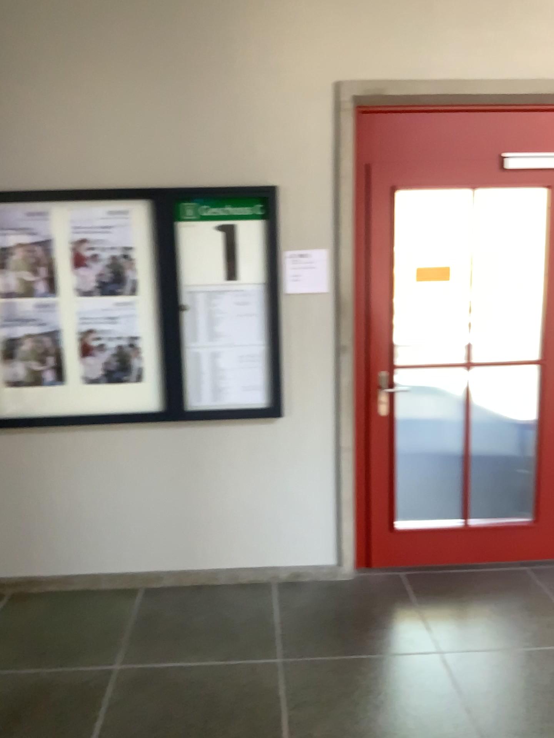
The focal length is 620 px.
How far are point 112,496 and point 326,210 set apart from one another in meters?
1.79

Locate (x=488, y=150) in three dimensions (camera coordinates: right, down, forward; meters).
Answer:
(1.04, -1.04, 3.05)

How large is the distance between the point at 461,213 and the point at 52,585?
2.80 m

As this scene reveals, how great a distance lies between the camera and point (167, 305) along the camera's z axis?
3037mm

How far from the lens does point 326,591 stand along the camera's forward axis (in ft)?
10.3

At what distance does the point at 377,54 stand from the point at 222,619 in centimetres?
273

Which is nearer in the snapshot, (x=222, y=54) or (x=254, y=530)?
(x=222, y=54)

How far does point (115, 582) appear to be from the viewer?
3197 millimetres

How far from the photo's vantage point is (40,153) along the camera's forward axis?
290 centimetres

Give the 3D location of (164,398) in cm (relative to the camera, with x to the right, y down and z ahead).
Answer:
(-56, 18, 311)

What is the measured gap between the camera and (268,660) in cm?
259

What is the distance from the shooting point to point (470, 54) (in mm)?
2910

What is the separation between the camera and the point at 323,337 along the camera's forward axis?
10.2ft

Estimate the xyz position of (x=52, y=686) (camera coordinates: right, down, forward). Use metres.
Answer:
(-0.89, 1.29, 2.46)

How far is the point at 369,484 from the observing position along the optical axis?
3.30 m

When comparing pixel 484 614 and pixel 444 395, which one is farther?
pixel 444 395

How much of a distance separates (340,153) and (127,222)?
1.07 m

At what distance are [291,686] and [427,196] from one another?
90.1 inches

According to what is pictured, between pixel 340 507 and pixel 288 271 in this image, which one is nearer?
pixel 288 271

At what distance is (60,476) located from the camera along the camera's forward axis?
3.14 metres

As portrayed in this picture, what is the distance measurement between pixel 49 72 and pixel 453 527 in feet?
9.92
